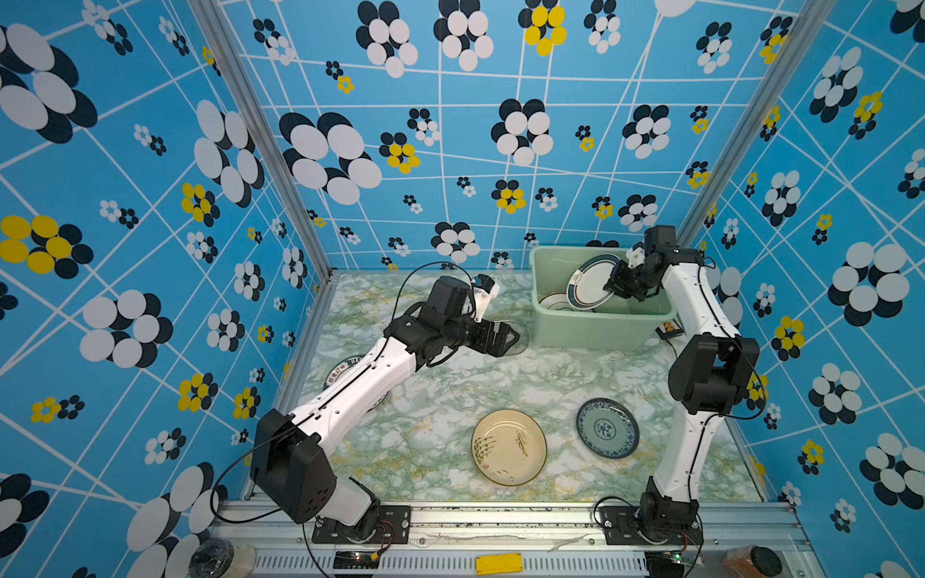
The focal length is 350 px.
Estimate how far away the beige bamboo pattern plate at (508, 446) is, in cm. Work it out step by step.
Opposite edges: (491, 482), (526, 411)
Physical size: about 17.8 cm
Size in pixels = sqrt((526 - 491)^2 + (482 - 411)^2) = 79 px
Distance = focal length * physical size / size in pixels = 350 * 17.8 / 79 = 78.9 cm
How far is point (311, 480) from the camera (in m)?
0.418
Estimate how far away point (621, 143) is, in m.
0.928
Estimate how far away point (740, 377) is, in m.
0.549
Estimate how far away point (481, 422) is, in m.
0.871
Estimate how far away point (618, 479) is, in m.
0.813
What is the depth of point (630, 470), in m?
0.824
